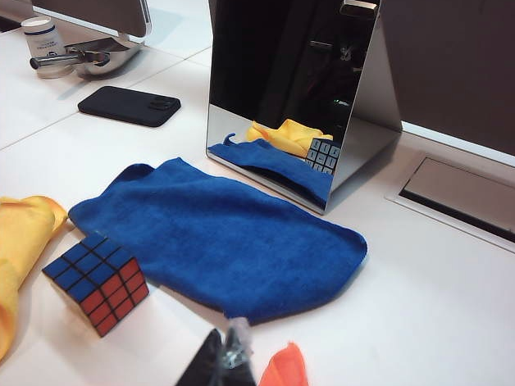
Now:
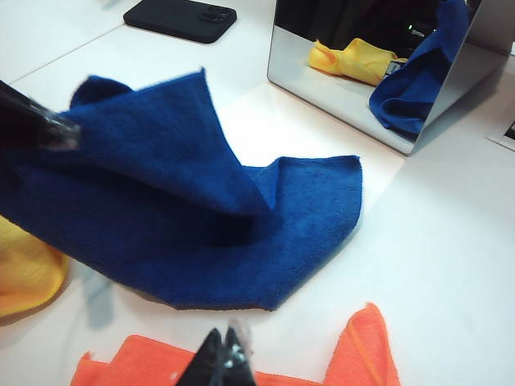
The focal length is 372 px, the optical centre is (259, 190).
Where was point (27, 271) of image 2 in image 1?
out of view
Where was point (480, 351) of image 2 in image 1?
[383, 376]
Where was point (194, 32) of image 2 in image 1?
[142, 118]
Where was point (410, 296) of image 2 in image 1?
[325, 333]
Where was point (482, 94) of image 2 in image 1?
[381, 163]
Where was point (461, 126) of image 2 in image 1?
[365, 189]
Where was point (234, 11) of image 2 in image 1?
[178, 100]
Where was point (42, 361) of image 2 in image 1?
out of view
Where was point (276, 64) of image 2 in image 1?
[213, 143]
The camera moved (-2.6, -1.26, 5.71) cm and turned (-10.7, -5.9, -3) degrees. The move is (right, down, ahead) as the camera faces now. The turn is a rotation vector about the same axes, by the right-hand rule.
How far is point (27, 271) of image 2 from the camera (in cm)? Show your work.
Match in image 1: out of view, so can't triangulate
Estimated depth ≈ 29.5 cm
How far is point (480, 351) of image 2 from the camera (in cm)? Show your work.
Match in image 1: (383, 376)
Lens distortion: small
With the camera's turn undone = (383, 376) rotated by (10.7, 5.9, 3) degrees = (408, 308)
Disparity in x = 408 - 480 = -72 px
Pixels from centre = 408 - 259 = 149 px
Depth = (focal length · move right - pixels from centre · move ahead) / disparity = (372 · (-2.6) - 149 · 5.71) / (-72) = (-967.2 - 850.79) / (-72) = -1817.99 / (-72) = 25.2 cm
